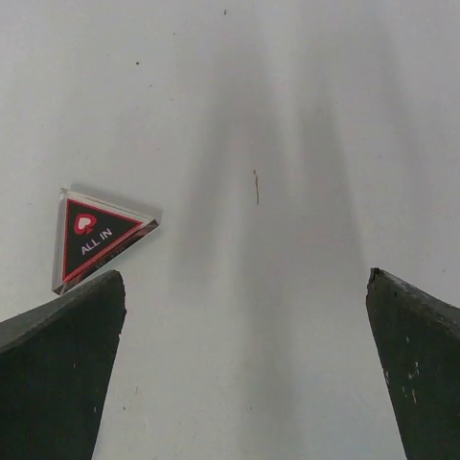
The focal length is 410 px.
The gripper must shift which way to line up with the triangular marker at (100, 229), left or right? Left, as far as I can tell.
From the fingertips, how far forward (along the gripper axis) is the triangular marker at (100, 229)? 0.077 m in the pointing direction.
